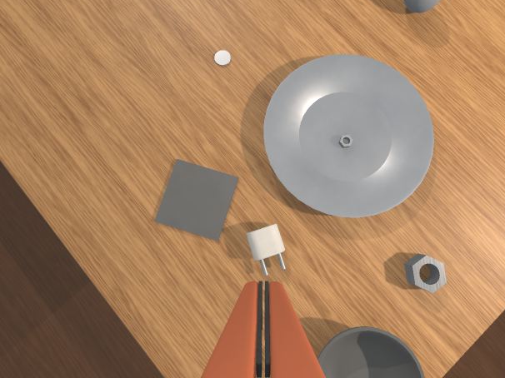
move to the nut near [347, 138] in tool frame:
Right 9 centimetres, up 2 centimetres, forward 22 centimetres.
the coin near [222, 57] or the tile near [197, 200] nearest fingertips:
The tile.
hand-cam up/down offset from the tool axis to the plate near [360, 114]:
Up 5 centimetres.
